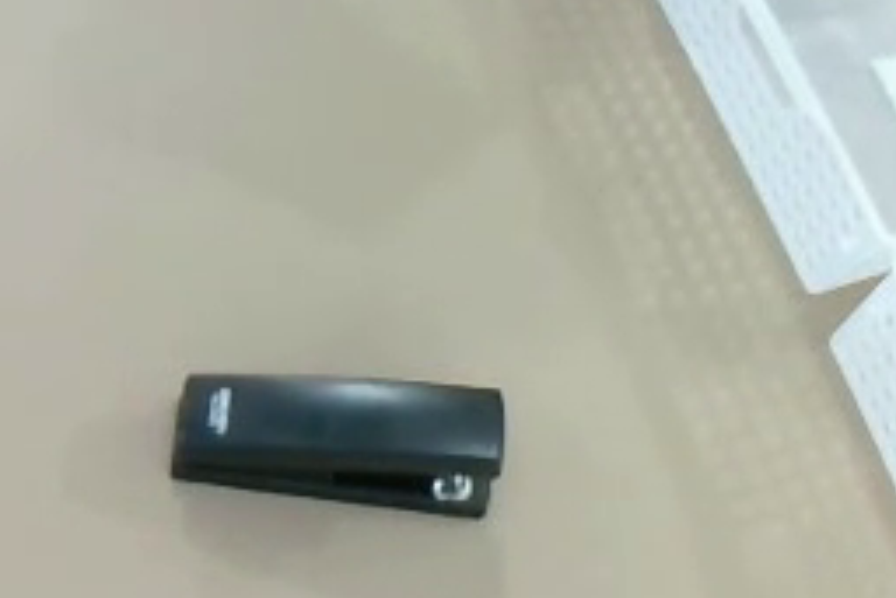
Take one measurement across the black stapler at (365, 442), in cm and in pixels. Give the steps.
Actual span ≈ 11.2 cm
Edges: (177, 423), (501, 456)
Apparent span = √((501 − 177)² + (456 − 423)²) = 326 px
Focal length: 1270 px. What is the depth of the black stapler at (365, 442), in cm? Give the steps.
Distance from the camera = focal length × actual span ÷ apparent span = 1270 × 11.2 ÷ 326 = 43.6 cm
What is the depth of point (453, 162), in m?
0.54
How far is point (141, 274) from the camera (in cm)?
48.7
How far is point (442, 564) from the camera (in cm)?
47.1
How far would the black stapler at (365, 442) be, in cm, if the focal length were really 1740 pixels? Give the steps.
Distance from the camera = focal length × actual span ÷ apparent span = 1740 × 11.2 ÷ 326 = 59.8 cm
